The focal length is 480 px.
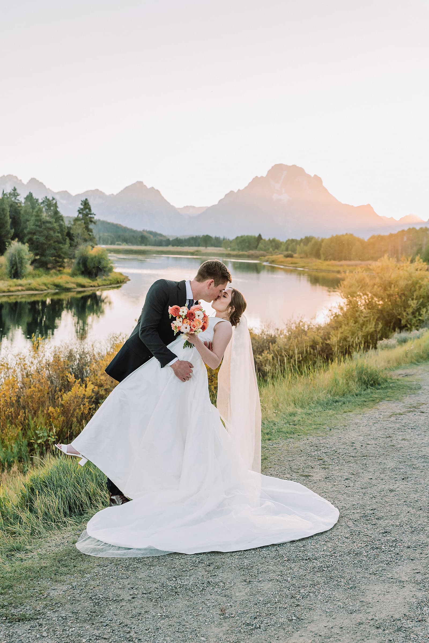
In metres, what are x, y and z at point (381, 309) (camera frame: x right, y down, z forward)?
(5.82, -0.41, 16.58)

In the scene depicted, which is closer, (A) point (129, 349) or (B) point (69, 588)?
(B) point (69, 588)

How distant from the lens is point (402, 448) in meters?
5.48

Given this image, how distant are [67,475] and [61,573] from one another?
156cm

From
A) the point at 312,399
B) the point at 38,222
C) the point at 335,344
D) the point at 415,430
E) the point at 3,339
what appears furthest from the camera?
the point at 38,222

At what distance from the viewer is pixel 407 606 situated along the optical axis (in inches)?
101

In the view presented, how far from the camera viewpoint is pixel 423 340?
1195cm

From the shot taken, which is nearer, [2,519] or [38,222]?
[2,519]

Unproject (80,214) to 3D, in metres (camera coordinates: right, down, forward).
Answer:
(-22.23, -17.79, 79.19)

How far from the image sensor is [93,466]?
4727 millimetres

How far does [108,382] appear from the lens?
9047 mm

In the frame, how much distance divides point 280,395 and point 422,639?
18.4 feet

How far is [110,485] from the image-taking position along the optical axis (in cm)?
395

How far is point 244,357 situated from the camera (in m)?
4.44

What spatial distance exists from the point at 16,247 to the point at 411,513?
191ft

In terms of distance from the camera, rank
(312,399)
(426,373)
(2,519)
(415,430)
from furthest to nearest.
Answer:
(426,373)
(312,399)
(415,430)
(2,519)

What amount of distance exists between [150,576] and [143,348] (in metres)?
1.70

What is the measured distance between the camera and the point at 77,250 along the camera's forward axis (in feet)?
218

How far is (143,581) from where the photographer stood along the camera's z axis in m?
2.88

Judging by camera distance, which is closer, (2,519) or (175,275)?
(2,519)

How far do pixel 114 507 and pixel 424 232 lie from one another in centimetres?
8296

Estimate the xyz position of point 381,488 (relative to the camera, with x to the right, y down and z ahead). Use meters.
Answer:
(1.53, 1.53, 4.36)

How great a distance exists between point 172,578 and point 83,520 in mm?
1254
